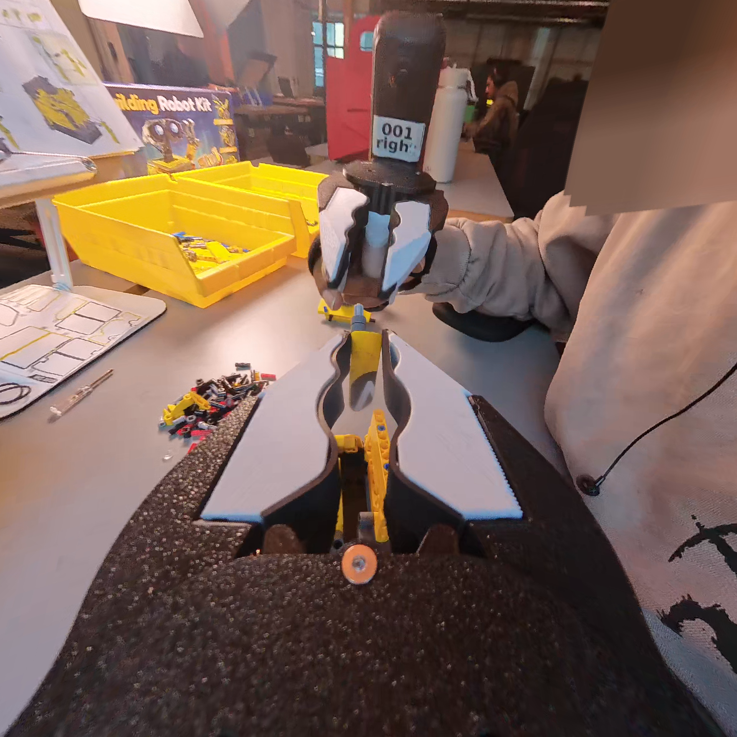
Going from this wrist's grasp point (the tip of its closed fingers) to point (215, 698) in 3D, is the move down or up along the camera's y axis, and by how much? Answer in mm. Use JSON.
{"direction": "down", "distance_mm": 56}

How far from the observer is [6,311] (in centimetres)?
35.1

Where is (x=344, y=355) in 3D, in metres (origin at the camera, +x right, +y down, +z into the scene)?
(-0.010, -0.005, 0.123)

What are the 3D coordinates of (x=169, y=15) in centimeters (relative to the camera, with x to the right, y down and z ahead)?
(-34.2, -60.4, 53.0)

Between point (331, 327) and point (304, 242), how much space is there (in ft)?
0.726

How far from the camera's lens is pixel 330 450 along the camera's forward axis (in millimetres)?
78

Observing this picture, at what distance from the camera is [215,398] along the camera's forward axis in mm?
299

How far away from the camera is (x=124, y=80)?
1.663 feet

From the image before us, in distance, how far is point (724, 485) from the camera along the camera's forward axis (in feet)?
0.536

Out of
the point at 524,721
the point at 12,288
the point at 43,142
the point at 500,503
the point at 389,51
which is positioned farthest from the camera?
the point at 12,288

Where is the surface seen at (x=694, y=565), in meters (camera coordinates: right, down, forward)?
(0.175, 0.106, 0.166)

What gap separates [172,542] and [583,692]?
0.068 m

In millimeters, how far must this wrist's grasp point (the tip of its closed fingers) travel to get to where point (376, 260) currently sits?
123

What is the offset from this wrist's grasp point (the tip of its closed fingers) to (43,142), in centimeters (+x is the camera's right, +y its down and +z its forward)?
(-30.6, -19.8, 13.8)

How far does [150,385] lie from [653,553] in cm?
42.5

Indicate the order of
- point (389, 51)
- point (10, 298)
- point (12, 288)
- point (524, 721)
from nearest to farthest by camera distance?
point (524, 721)
point (389, 51)
point (10, 298)
point (12, 288)

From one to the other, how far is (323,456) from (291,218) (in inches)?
20.49

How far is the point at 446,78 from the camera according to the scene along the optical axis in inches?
30.44

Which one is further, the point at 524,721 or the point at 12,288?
the point at 12,288

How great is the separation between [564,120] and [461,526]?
4.650 feet

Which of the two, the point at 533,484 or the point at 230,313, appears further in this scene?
the point at 230,313

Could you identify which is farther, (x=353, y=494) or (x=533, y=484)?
(x=353, y=494)

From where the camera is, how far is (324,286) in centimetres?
21.5

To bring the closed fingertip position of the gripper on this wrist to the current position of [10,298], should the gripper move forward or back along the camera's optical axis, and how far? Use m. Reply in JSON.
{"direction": "forward", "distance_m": 0.213}

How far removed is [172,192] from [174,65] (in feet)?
0.708

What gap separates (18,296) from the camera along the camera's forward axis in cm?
36.8

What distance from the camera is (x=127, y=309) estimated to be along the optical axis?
410 millimetres
